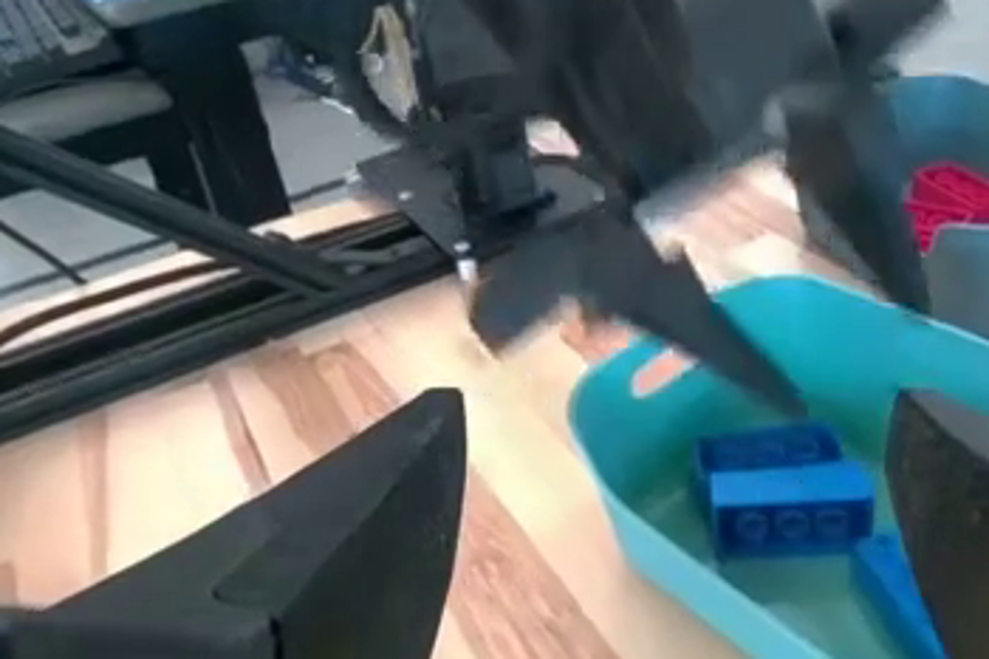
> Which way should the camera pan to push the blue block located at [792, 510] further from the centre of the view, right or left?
left
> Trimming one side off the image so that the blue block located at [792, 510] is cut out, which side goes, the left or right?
right
